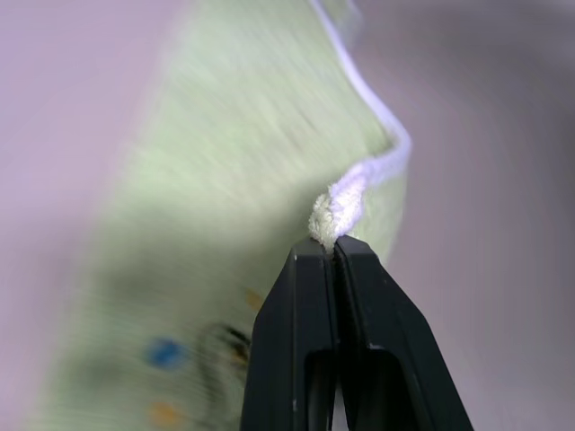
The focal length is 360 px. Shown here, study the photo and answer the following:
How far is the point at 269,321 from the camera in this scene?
65mm

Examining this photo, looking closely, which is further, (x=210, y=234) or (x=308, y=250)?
(x=210, y=234)

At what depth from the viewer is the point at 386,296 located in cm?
6.8

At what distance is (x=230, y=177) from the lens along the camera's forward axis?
0.560 feet

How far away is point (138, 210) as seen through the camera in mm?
165

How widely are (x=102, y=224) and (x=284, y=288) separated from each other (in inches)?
4.91

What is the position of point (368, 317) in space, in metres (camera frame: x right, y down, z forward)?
(0.015, 0.018, 0.064)

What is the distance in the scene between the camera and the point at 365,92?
207mm

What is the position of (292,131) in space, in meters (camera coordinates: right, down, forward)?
(0.002, -0.045, 0.185)

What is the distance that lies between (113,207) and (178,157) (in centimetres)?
4.0

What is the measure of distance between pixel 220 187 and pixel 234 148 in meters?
0.025

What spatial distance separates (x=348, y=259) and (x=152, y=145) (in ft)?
0.480

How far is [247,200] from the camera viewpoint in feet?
0.534

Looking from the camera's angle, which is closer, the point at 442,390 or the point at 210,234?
the point at 442,390

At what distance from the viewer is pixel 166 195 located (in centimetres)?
16.8

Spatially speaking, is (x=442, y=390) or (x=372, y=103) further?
(x=372, y=103)

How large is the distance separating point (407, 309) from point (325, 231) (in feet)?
0.102

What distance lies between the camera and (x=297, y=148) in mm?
178

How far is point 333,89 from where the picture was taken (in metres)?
0.207

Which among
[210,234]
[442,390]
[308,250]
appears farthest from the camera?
[210,234]

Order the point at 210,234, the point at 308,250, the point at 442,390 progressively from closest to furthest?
the point at 442,390 < the point at 308,250 < the point at 210,234

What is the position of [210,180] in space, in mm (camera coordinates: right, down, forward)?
(-37, -18, 171)
